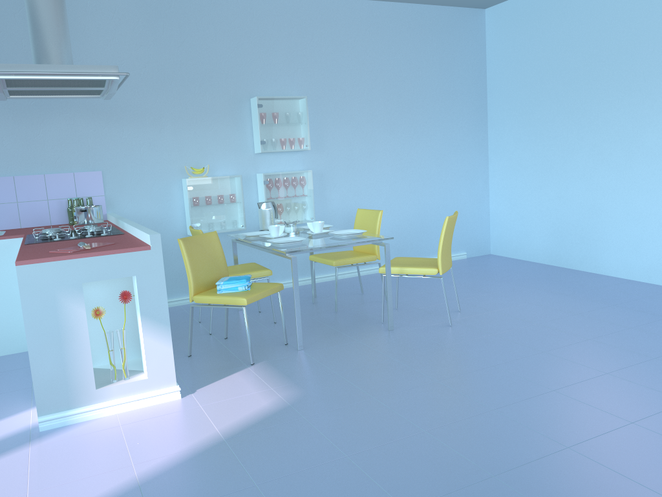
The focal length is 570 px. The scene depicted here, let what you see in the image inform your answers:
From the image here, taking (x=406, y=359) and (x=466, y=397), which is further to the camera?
(x=406, y=359)

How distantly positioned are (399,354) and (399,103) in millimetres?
3010

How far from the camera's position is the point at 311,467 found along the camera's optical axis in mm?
2057

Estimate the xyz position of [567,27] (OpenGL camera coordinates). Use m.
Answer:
(2.01, 1.87, -4.87)

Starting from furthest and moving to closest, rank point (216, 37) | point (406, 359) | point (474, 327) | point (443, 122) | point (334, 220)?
1. point (443, 122)
2. point (334, 220)
3. point (216, 37)
4. point (474, 327)
5. point (406, 359)

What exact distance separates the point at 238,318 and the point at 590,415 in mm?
2543

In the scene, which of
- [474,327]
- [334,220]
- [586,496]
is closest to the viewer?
[586,496]

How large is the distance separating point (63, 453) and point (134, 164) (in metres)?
2.64

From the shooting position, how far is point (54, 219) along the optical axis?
4.21 metres

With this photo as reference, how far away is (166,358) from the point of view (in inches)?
107

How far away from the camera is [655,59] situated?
4169 mm

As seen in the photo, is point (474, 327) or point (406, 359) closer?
point (406, 359)

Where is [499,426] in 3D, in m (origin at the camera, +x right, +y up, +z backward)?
(0.67, -0.71, -2.28)

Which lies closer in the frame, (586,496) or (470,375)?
(586,496)

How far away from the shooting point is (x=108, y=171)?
435 centimetres

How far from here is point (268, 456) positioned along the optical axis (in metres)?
2.16

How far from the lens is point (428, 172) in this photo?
18.6 ft

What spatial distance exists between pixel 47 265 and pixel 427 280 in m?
3.31

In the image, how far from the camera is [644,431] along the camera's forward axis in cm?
216

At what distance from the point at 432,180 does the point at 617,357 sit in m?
3.07

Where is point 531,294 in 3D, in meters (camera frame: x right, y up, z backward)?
(1.51, -0.34, -4.33)

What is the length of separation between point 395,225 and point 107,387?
348 centimetres

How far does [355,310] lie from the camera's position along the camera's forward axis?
4.17m
